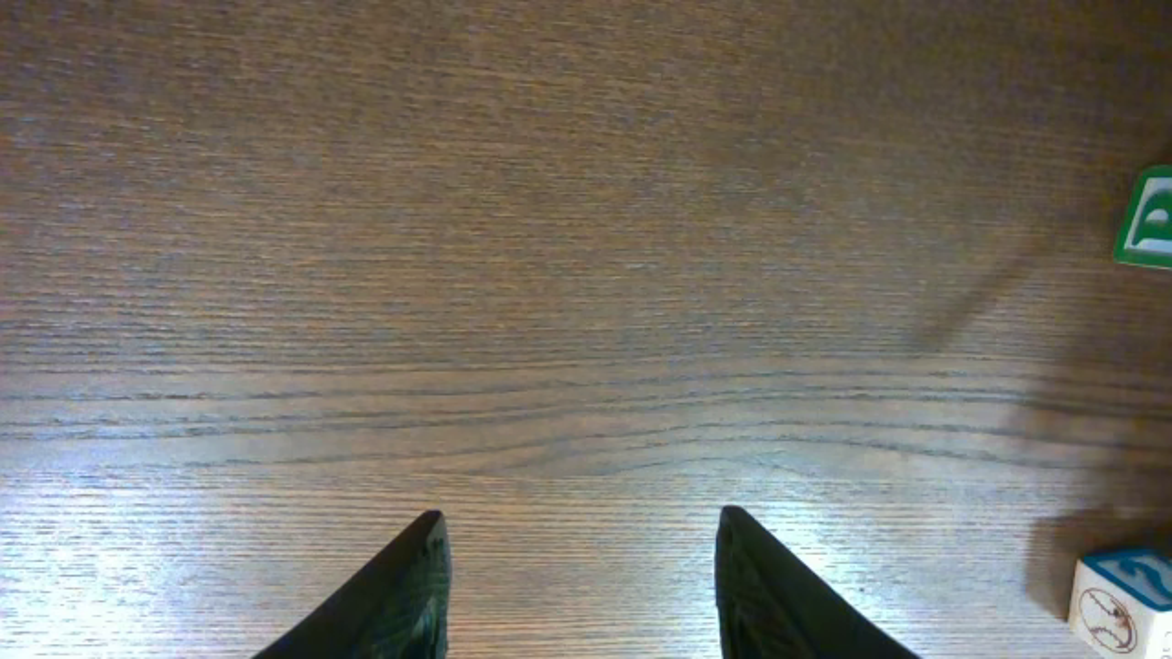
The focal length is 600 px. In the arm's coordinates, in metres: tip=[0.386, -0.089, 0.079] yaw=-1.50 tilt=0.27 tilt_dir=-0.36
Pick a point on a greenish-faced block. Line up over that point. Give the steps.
Greenish-faced block: pixel (1145, 235)
Going straight down, the gripper lands at: (550, 382)
Offset right in the picture ≈ 0.187 m
Offset up in the picture ≈ 0.045 m
Picture right, in the arm's axes = (cos(yaw), sin(yaw)) = (cos(-1.50), sin(-1.50)) = (0.071, -0.997)
Picture up, in the arm's axes = (-sin(yaw), cos(yaw)) = (0.997, 0.071)
Move = offset right × picture right + offset up × picture up = 0.187 × (0.071, -0.997) + 0.045 × (0.997, 0.071) = (0.058, -0.183) m
Target = tip + move = (0.386, -0.089) + (0.058, -0.183) = (0.444, -0.272) m
Distance to move = √(0.058² + (-0.183)²) = 0.192 m
Lined up before moving (within 0.02 m)? 0.192 ≥ 0.02, so no
